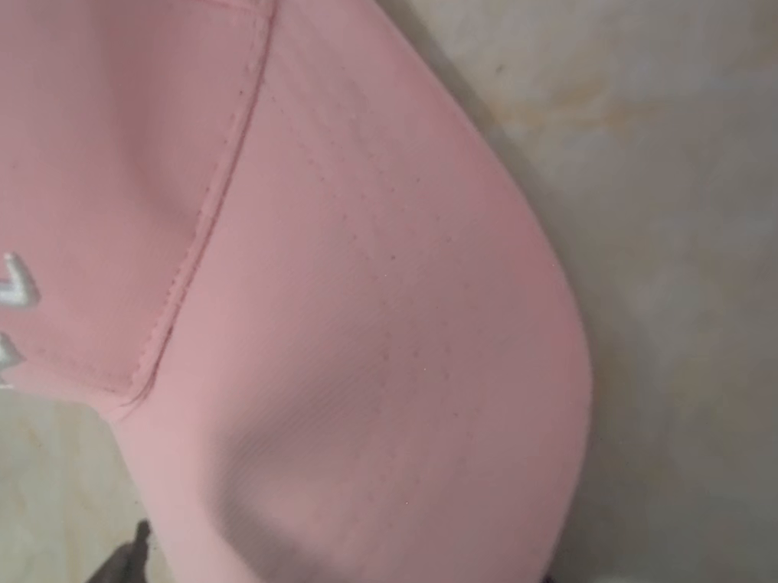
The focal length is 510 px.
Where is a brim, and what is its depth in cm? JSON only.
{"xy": [435, 307], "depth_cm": 8.6}
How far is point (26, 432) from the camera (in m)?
0.333
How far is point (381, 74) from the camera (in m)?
0.095
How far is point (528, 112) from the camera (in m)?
0.088
